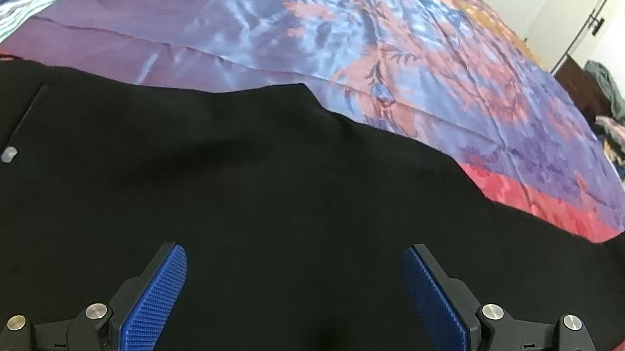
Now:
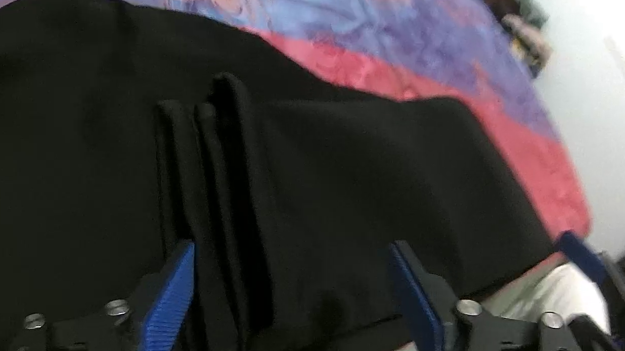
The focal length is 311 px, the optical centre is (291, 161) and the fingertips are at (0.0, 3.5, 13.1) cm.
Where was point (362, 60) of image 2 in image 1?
[502, 180]
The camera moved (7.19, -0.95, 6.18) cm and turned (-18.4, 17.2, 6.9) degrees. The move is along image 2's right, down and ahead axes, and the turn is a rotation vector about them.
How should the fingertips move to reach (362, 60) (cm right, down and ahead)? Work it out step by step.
In image 1: (502, 180)
Lens distortion: too large to triangulate
Depth by eye ≈ 28.3 cm
Right of the camera ≈ 6.9 cm
Down from the camera ≈ -9.7 cm
Offset = (right, down, depth) - fingertips = (6.9, -9.7, 28.3) - (0.0, 3.5, 13.1) = (6.9, -13.2, 15.2) cm
Between the fingers? no
